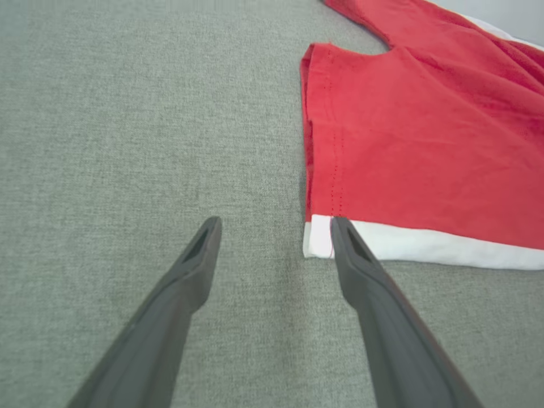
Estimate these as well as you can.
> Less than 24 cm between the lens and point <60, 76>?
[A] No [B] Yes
[B]
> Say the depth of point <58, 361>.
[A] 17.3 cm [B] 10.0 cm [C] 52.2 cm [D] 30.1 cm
[B]
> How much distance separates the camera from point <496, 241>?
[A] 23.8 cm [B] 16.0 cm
[B]
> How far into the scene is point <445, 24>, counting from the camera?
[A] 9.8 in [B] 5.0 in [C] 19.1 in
[A]
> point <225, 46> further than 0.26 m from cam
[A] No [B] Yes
[A]
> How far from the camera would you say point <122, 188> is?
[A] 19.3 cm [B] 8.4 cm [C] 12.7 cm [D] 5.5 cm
[C]
